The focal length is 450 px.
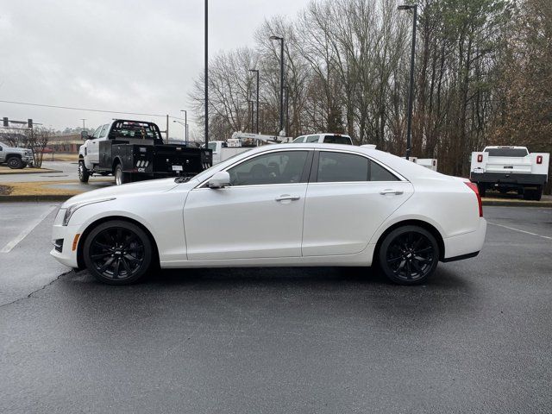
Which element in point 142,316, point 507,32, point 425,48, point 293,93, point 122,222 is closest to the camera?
point 142,316

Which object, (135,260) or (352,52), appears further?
(352,52)

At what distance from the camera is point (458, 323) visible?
4.08 meters

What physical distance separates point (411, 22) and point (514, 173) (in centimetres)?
2012

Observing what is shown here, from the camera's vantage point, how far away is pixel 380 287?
506 centimetres

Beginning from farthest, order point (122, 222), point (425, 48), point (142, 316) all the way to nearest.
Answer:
point (425, 48), point (122, 222), point (142, 316)

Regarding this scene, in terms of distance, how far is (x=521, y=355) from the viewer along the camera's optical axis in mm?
3430

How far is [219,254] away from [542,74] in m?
19.4

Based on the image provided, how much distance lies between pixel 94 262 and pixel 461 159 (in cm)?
2570

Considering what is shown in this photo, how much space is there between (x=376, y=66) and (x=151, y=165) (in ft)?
84.2

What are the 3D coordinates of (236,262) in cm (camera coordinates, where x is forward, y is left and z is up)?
(490, 43, -61)

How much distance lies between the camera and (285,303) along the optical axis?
4.50 meters

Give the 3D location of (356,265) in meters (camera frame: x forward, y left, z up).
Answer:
(5.13, -0.93, -0.67)

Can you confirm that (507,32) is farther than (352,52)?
No

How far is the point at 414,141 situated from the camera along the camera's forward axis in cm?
2630

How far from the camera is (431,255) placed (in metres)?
5.13

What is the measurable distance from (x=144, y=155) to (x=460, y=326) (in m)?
10.4

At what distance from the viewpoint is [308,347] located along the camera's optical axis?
3518 mm

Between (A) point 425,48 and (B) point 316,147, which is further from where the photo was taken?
(A) point 425,48

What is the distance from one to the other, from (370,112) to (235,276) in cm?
3185

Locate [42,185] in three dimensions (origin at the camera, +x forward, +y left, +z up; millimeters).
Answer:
(15062, 7885, 714)

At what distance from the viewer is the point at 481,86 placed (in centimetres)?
2798

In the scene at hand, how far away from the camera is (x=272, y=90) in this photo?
46031 mm
